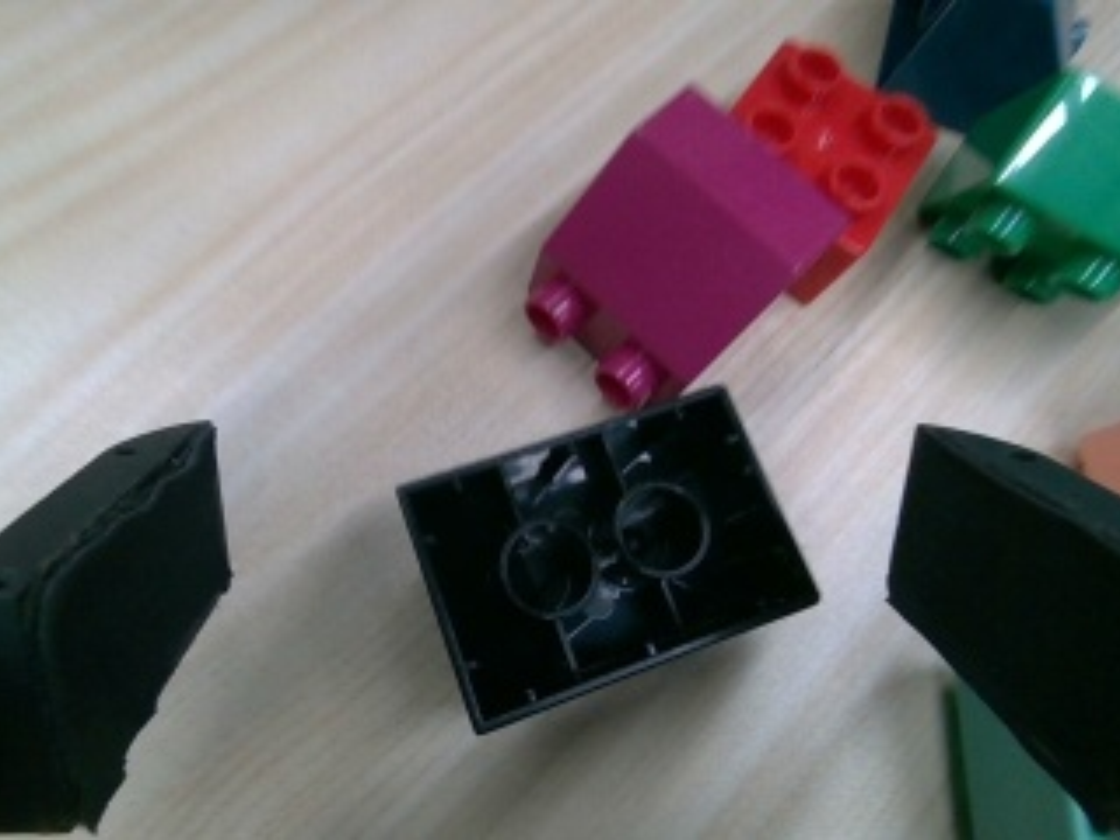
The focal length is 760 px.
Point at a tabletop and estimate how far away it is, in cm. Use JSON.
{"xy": [103, 211], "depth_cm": 13.3}
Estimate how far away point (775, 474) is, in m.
0.129
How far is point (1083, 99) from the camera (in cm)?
11.5
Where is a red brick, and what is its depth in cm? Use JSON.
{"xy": [841, 145], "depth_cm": 12.8}
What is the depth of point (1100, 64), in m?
0.166
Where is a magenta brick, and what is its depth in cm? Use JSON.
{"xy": [694, 236], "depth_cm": 11.0}
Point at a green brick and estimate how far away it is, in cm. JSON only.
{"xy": [1100, 183], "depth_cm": 11.6}
